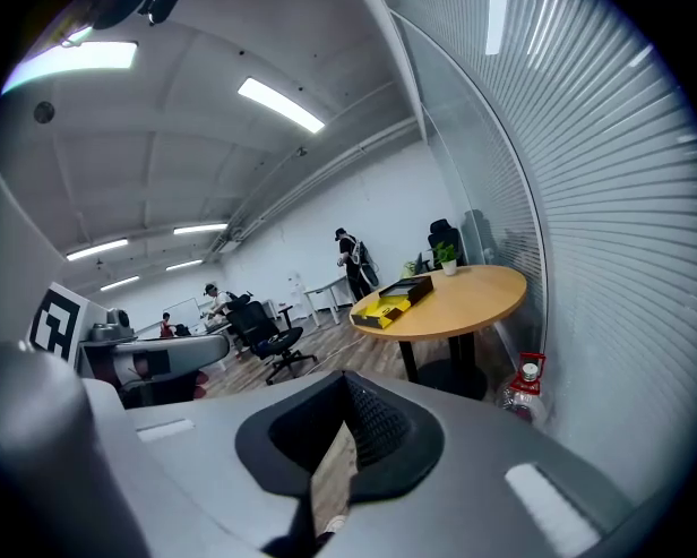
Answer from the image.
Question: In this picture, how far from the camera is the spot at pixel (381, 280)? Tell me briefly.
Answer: The spot at pixel (381, 280) sits about 3.43 m away.

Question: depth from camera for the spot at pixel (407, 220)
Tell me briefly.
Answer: The depth is 2.89 m.

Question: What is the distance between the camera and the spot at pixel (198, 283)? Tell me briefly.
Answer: That's 5.22 m.

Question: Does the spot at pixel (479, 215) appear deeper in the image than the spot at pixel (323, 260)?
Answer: no

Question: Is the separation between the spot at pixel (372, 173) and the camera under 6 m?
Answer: yes

